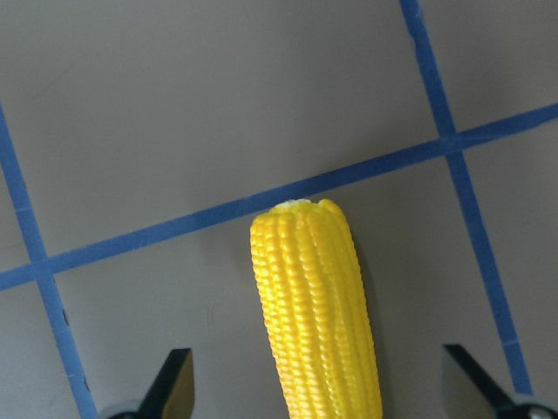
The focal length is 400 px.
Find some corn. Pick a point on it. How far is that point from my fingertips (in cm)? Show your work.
Where the fingertips would meet: at (312, 355), depth ≈ 16.0 cm
Corn: at (317, 306), depth ≈ 18.5 cm
Ahead = object depth - fingertip depth = 18.5 - 16.0 = 2.5 cm
Right of the fingertips ≈ 0.4 cm
Down from the fingertips ≈ -1.3 cm
Total distance = sqrt(ahead^2 + right^2 + down^2) = sqrt(2.5^2 + 0.4^2 + (-1.3)^2) = 2.8 cm
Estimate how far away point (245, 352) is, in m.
0.226
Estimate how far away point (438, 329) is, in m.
0.225
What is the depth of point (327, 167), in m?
0.222
